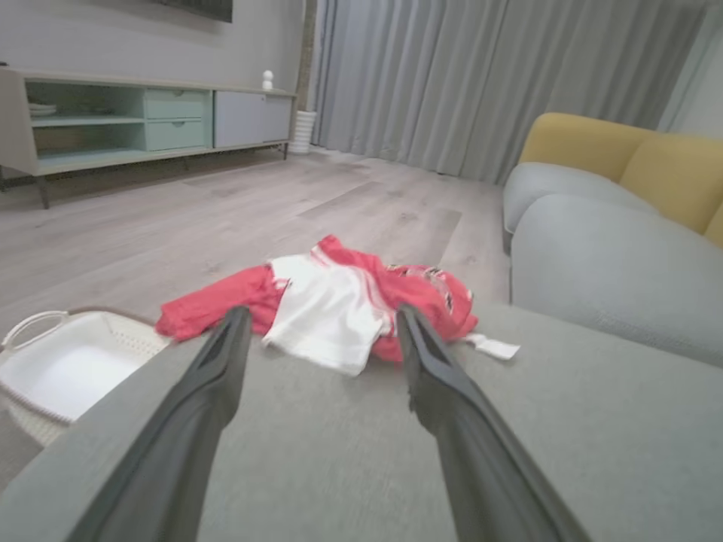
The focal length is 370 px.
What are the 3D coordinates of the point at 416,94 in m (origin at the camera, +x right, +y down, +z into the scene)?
(0.499, -1.648, 3.577)

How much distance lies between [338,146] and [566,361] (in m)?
3.855

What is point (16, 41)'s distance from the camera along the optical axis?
1353 millimetres

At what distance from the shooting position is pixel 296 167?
282.7 cm

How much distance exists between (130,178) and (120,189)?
0.217 meters

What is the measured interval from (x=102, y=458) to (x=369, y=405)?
0.640 ft

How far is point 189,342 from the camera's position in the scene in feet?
1.162

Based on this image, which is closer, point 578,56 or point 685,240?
point 685,240

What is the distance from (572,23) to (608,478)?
3.783m

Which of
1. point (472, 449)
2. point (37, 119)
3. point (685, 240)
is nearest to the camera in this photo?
point (472, 449)

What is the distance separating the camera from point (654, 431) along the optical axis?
0.316m

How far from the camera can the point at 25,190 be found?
4.931 feet

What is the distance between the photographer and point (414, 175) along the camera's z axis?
3.332 meters

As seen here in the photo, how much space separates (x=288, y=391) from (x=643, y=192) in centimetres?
241.6

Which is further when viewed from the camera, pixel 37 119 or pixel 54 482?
pixel 37 119

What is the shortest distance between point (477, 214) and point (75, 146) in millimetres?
2248

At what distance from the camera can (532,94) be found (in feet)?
10.875

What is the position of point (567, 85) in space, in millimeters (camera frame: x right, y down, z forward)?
(1677, -1520, 3220)

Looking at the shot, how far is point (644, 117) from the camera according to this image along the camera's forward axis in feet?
10.323

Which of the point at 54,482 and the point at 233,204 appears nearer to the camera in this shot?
the point at 54,482

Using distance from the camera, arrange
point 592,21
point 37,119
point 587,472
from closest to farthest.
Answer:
point 587,472 < point 37,119 < point 592,21

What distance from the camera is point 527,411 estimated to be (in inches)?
12.31

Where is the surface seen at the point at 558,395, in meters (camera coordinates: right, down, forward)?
(0.173, 0.111, 0.338)
